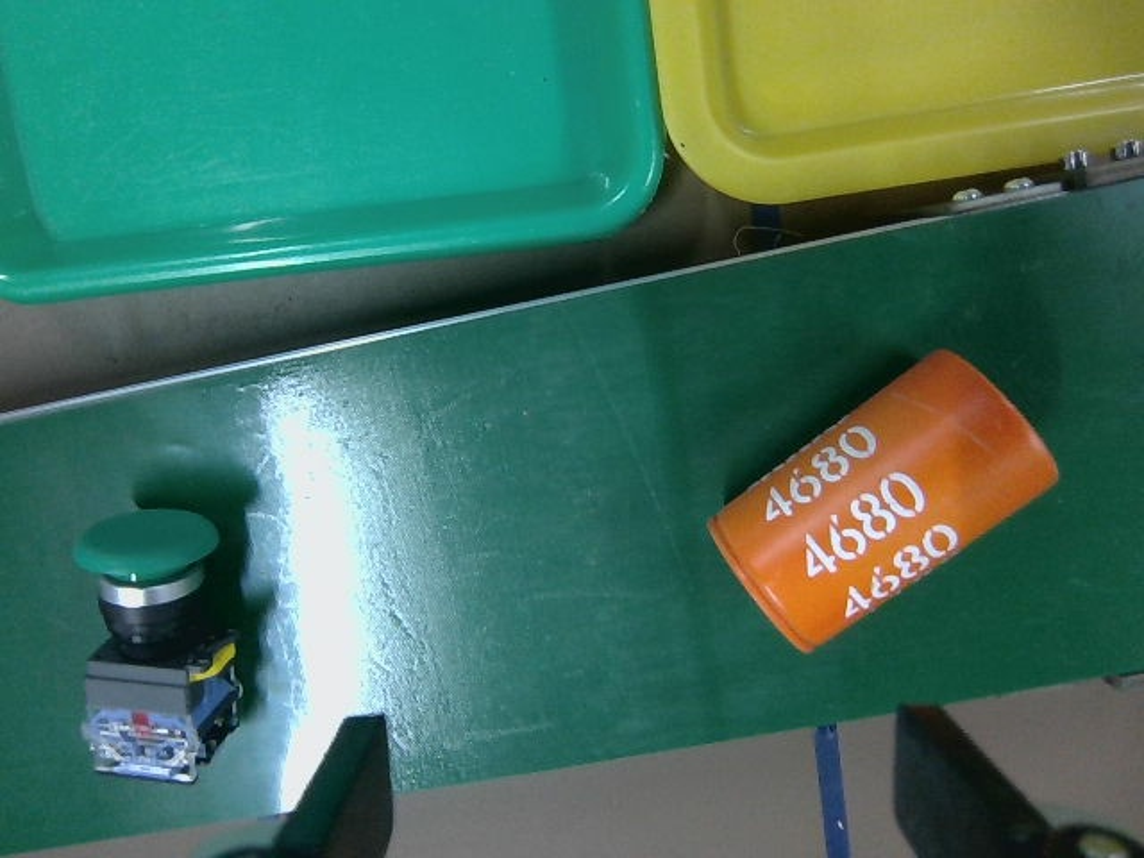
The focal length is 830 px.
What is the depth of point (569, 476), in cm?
25.1
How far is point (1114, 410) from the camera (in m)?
0.241
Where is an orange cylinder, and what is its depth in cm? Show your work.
Pixel: (935, 460)
Opposite edges: (750, 594), (1012, 404)
Size in pixels = sqrt((1012 - 750)^2 + (594 - 404)^2) = 324 px
Actual size: about 8.1 cm
Distance = focal length * actual size / size in pixels = 830 * 8.1 / 324 = 20.8 cm
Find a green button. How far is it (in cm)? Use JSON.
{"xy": [145, 546], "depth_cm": 24.1}
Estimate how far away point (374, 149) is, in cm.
29.6
